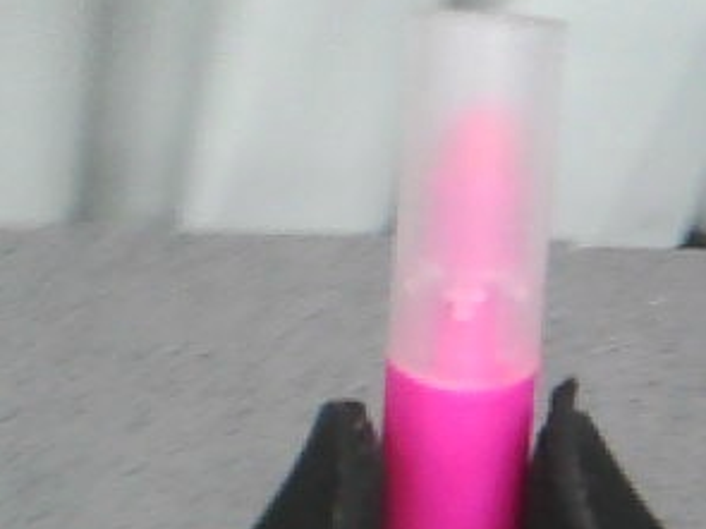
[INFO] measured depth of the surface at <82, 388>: 41.5 centimetres
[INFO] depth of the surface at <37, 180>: 45.7 centimetres
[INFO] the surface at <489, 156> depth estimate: 10.3 centimetres
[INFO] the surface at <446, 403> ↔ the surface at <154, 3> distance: 35.9 centimetres
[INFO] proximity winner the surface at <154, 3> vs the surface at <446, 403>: The surface at <446, 403>
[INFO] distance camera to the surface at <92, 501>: 38.6 centimetres
